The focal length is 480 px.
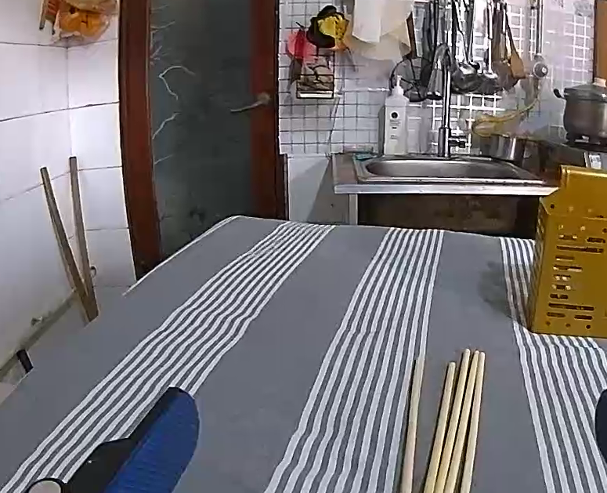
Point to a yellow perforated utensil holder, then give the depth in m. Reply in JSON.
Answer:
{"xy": [604, 268], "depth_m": 0.407}

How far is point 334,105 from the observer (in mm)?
1696

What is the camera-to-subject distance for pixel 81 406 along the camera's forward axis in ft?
1.16

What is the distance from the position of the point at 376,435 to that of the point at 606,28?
1907mm

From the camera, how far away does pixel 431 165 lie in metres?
1.49

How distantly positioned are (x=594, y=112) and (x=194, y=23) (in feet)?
4.70

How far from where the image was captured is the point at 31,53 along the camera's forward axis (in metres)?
1.43

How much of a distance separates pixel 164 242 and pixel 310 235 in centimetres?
130.1

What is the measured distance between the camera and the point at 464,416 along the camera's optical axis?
1.090 ft

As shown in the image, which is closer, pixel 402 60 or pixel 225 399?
pixel 225 399

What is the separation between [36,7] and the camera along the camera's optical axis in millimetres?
1393

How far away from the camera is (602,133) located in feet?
4.20

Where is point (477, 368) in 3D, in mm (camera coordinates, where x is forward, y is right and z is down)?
(390, 148, 107)

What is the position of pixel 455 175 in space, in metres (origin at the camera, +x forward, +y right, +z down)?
(1.398, 0.453, -0.216)

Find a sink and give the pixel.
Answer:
[442,168]

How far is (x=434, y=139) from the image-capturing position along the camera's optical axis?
1.65 metres

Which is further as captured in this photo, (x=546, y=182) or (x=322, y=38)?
(x=322, y=38)

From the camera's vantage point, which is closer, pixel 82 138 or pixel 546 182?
pixel 546 182

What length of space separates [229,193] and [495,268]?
1.37 meters
